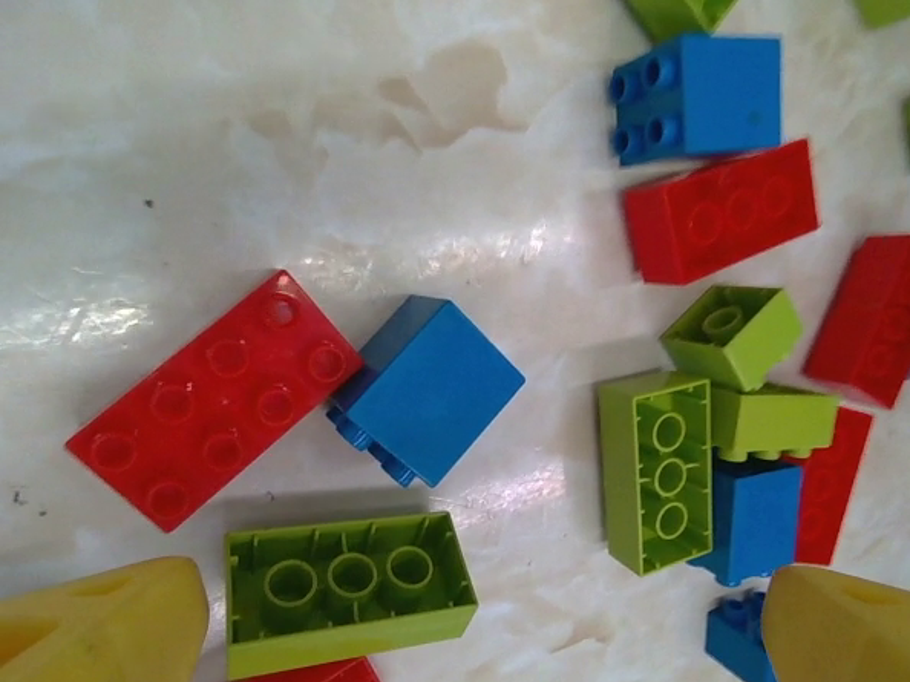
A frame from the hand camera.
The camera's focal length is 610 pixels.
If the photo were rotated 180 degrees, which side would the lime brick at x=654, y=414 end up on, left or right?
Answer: left
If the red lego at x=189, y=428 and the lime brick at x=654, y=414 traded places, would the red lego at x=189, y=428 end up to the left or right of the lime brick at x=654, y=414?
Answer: right
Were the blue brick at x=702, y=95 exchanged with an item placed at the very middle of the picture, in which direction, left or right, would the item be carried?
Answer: right
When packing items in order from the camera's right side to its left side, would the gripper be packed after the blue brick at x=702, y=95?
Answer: yes
